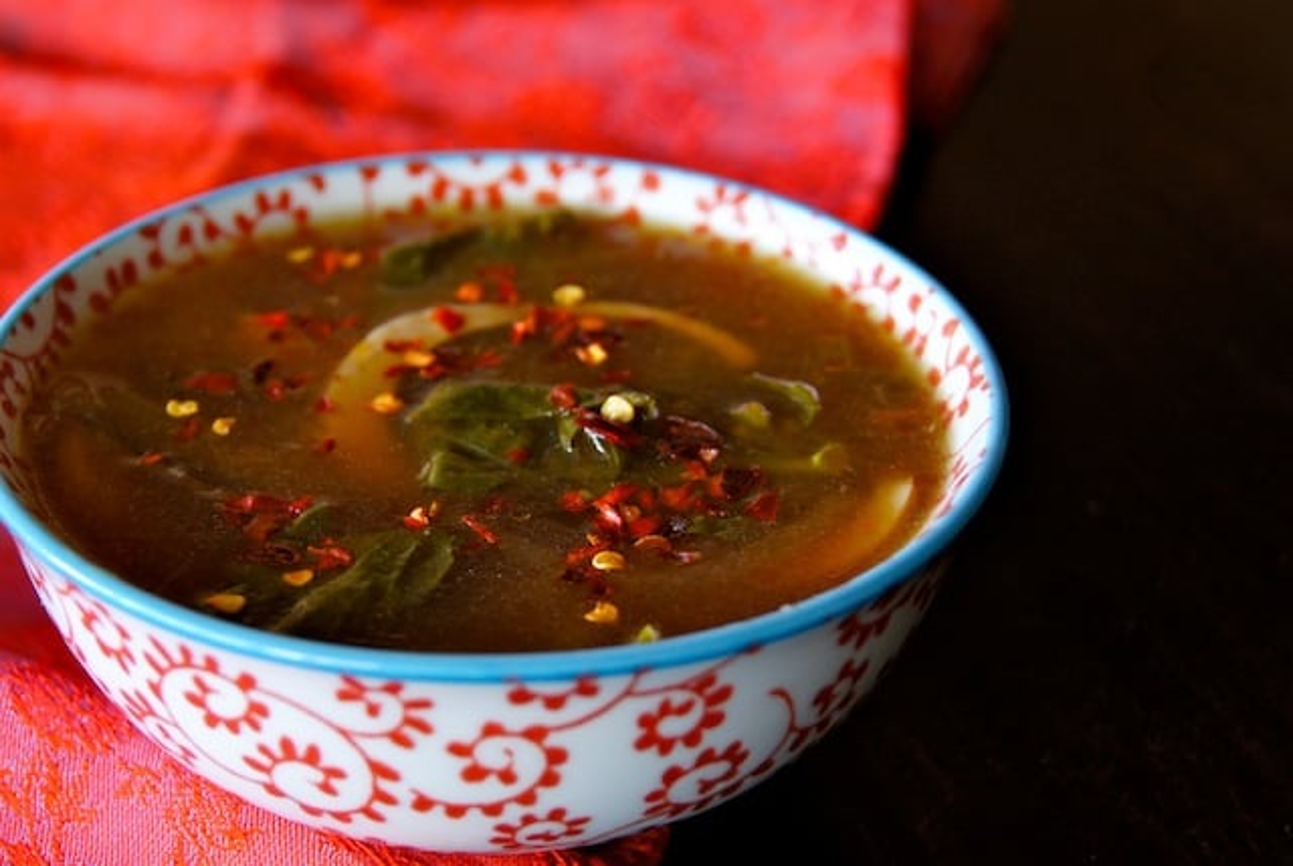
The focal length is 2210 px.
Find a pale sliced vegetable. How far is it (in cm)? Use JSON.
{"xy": [431, 334], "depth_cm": 29.7}
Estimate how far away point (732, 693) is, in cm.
22.6
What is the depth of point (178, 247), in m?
0.309
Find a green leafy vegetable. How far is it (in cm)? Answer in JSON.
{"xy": [372, 584], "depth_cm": 24.3}
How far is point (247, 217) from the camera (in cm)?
31.7
